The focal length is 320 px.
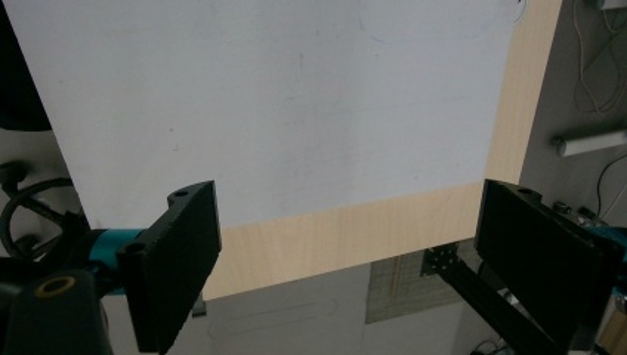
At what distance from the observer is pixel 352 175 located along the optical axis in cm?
39.1

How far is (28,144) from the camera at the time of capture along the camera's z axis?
88.0 centimetres

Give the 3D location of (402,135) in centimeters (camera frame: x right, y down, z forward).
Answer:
(10.8, -5.0, 38.7)

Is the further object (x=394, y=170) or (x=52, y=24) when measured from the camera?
(x=394, y=170)

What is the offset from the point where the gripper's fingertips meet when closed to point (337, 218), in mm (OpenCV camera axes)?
(24, 48, 318)

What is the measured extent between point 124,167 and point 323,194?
213 millimetres

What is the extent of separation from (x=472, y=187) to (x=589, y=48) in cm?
128.2

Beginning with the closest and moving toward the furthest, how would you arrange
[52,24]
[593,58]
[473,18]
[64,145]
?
[52,24] → [64,145] → [473,18] → [593,58]

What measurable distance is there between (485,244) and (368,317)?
5.247ft

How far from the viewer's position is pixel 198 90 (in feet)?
0.998

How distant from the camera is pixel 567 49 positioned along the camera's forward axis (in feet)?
4.076

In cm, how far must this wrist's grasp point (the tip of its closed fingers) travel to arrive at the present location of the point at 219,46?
24.0

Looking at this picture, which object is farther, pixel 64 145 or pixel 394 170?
pixel 394 170

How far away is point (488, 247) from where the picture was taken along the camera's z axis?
10.5cm

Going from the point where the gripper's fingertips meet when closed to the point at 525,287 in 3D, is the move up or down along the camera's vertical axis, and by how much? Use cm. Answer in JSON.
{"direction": "down", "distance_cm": 2.3}

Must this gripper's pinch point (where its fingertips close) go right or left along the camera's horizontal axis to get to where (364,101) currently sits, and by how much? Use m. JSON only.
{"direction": "right", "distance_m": 0.048}

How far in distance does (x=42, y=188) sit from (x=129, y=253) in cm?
97.2

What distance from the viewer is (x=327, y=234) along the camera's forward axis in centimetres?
43.6

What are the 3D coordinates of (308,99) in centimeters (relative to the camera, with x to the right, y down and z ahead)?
(-0.5, -8.1, 33.6)

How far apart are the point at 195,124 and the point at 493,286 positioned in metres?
1.857

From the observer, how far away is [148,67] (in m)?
0.285

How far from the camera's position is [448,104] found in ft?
1.273

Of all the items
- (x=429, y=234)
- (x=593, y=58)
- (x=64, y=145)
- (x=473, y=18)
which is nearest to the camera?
(x=64, y=145)

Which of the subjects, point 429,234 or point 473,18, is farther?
point 429,234

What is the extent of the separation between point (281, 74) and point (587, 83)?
5.215ft

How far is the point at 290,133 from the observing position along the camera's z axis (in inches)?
13.65

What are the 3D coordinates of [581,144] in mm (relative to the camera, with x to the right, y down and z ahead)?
(1144, -140, 1357)
